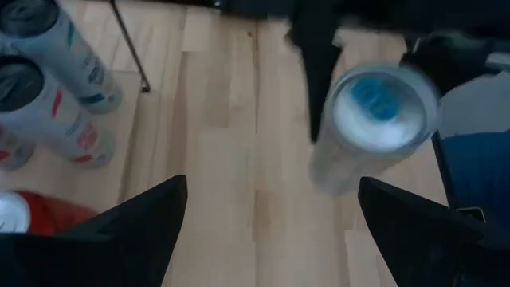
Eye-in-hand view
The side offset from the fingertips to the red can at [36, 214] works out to 7in left.
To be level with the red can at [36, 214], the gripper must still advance 3in.
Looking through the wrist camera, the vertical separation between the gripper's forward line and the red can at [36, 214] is 3in down.
